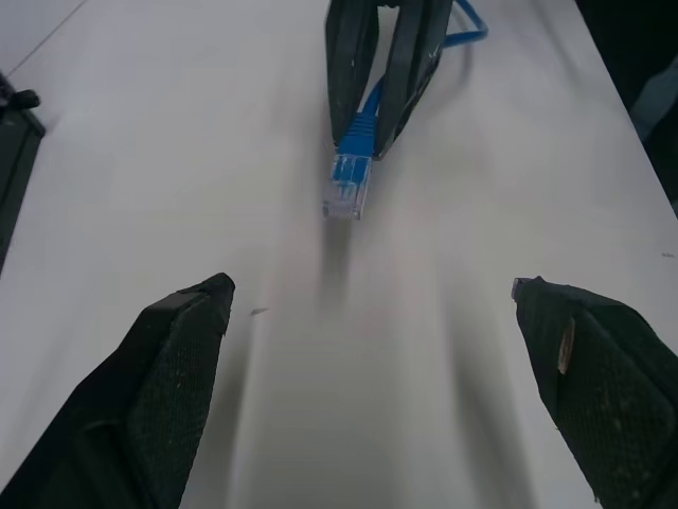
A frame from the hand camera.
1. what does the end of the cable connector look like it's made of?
Clear plastic
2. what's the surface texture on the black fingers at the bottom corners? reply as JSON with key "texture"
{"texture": "fine textured grid"}
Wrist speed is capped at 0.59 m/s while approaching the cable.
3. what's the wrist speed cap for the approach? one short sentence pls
The wrist speed cap is 0.59 m/s.
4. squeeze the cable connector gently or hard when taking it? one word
Gently
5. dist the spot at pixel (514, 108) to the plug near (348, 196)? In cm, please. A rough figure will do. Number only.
13
